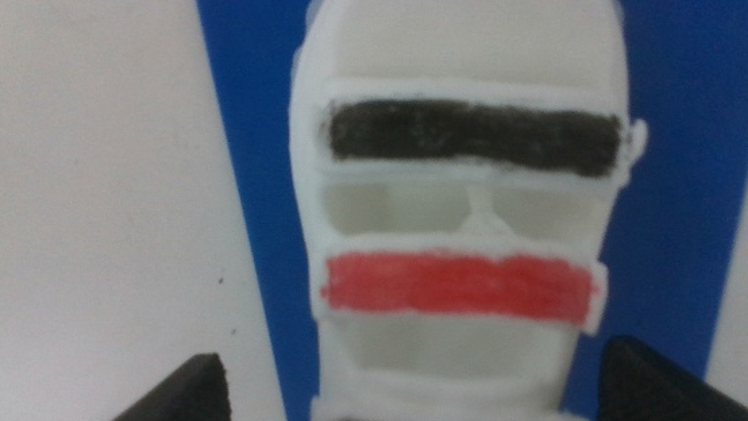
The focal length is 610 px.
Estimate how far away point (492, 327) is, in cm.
8.6
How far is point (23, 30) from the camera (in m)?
0.100
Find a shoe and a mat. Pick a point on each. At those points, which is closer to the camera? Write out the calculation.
Shoe: pixel (462, 286), depth: about 8.4 cm
Mat: pixel (261, 197), depth: about 11.6 cm
Compare the depths: 8.4 < 11.6
Closer: shoe
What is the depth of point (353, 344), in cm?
8.8
